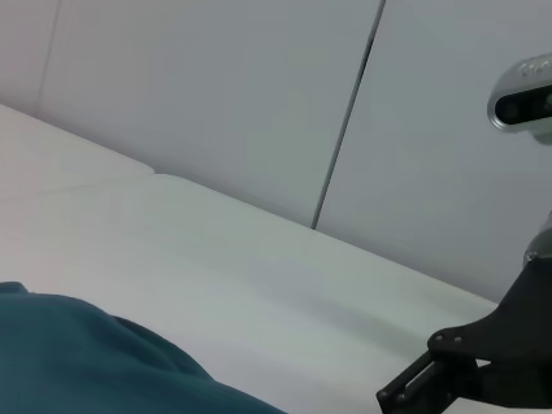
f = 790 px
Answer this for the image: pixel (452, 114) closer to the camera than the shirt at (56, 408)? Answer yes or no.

no

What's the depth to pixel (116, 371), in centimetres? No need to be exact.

roughly 34 centimetres

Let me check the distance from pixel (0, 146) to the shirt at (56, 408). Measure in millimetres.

roughly 545 millimetres

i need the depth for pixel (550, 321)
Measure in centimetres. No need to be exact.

roughly 36 centimetres

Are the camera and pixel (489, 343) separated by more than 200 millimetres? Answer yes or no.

yes

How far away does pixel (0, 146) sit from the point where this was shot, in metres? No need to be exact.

roughly 0.80 metres

